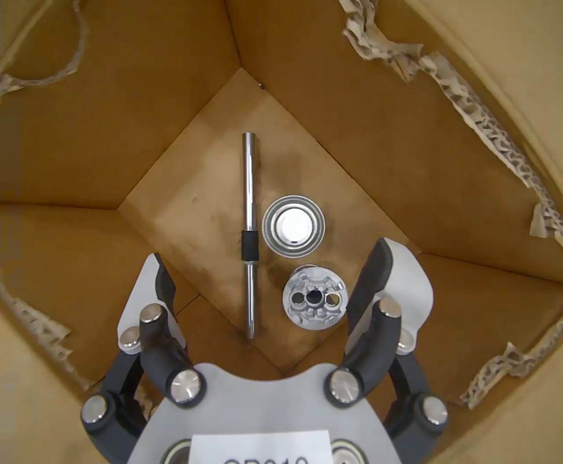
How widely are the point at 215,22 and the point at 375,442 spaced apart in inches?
10.60

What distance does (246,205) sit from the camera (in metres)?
0.23

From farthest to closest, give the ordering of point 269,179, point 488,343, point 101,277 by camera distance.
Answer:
point 269,179 → point 101,277 → point 488,343

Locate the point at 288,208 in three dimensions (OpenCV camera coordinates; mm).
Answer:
(14, -24, 221)

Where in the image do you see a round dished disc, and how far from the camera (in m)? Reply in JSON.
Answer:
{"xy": [294, 226], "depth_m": 0.223}

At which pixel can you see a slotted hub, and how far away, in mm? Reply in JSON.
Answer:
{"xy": [314, 299], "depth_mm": 213}

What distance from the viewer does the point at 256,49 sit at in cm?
17.9

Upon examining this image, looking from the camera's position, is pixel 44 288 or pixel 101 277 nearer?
pixel 44 288

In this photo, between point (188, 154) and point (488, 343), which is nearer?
point (488, 343)

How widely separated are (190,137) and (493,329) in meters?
0.31

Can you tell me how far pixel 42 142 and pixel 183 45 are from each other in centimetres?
12.5

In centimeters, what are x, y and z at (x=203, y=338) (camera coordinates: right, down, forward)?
(-6.8, 10.3, 20.8)

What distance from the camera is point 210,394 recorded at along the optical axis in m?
0.06

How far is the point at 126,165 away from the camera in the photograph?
0.704 ft

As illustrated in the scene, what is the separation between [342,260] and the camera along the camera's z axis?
9.54 inches

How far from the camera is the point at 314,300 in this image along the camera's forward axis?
21.3cm

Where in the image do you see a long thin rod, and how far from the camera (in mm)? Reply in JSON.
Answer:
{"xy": [248, 185], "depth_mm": 229}

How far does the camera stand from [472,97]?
78 millimetres

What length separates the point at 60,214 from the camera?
18.3cm

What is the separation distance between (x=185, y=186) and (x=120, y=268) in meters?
0.11
